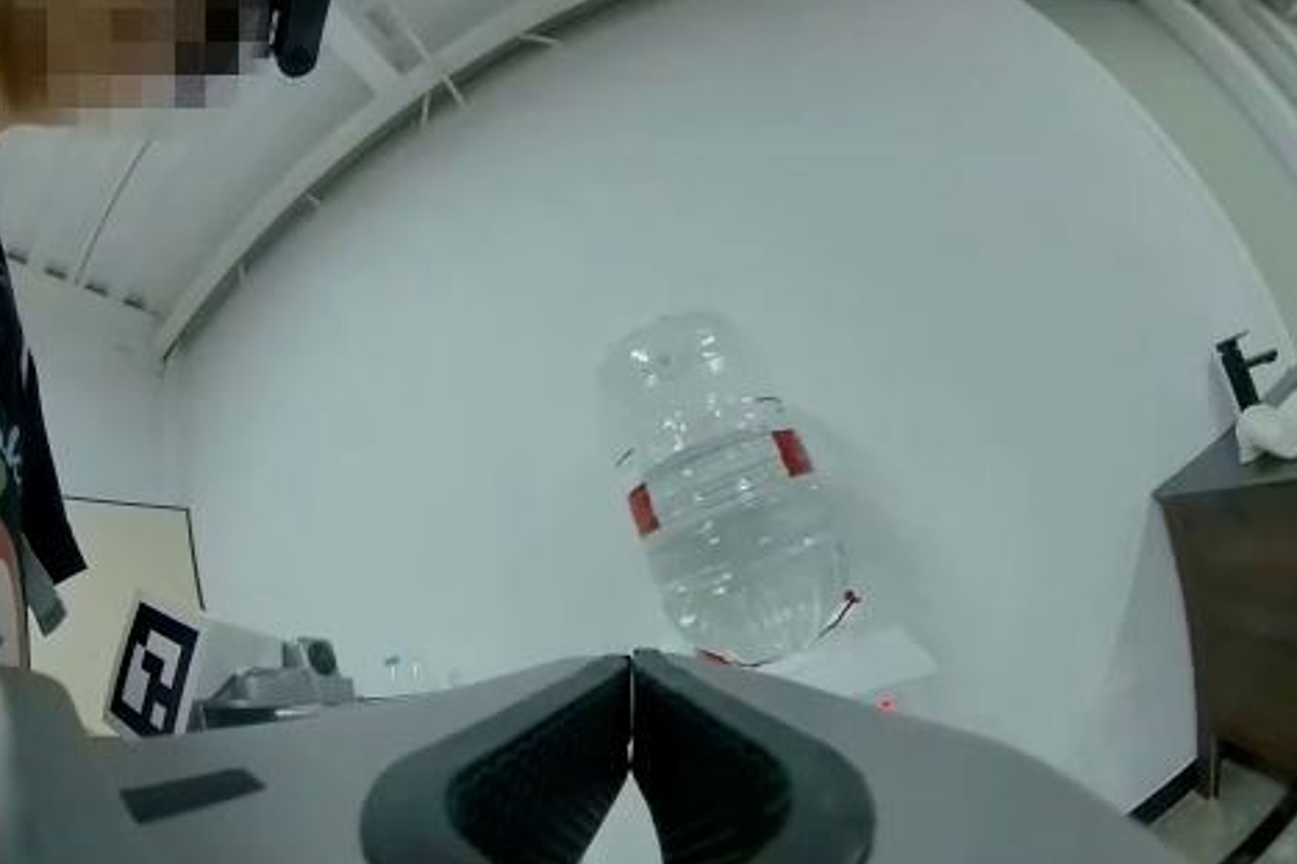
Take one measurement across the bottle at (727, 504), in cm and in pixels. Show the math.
True size ≈ 43.4 cm
Edge pixels: (665, 317), (778, 657)
Apparent size = sqrt((778 - 665)^2 + (657 - 317)^2) = 358 px
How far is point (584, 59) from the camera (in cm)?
106.2
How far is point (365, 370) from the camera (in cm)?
104.1
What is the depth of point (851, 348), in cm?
70.0
